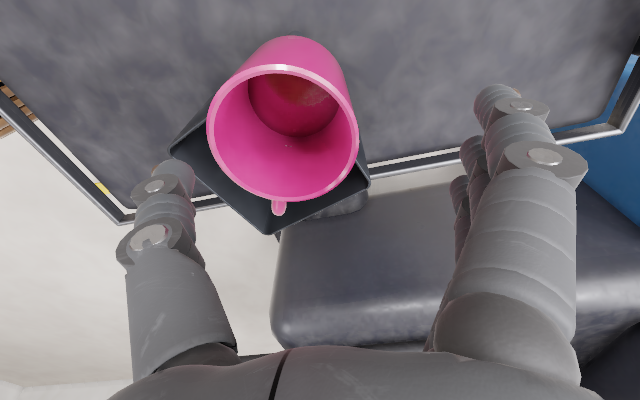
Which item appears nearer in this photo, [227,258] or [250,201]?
[250,201]

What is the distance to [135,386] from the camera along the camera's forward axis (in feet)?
0.14

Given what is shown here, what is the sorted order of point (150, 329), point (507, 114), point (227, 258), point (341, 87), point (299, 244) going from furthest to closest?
point (227, 258), point (299, 244), point (341, 87), point (507, 114), point (150, 329)

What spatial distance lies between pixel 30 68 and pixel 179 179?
39.3cm

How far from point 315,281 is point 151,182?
3.107 ft

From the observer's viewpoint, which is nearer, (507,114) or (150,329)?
(150,329)

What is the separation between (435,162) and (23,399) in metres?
6.87

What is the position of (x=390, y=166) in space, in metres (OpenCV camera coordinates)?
(0.107, -0.051, 0.408)

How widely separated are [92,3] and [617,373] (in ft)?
4.94

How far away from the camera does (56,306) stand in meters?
2.57

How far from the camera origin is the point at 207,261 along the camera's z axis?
208.2 cm

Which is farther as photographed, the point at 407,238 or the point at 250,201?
the point at 407,238

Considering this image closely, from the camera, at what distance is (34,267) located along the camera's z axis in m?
2.15

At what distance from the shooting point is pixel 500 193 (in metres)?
0.06

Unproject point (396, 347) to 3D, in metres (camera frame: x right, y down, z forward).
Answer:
(0.251, 0.484, 0.879)

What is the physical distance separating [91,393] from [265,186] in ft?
19.18

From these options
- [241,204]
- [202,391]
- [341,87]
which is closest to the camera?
[202,391]

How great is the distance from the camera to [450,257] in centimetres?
95.0

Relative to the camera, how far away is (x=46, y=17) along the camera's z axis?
0.29 m

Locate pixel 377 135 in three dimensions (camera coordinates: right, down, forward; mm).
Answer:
(83, -93, 386)

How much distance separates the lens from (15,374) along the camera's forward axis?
3.91 metres

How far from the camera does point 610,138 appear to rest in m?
0.92
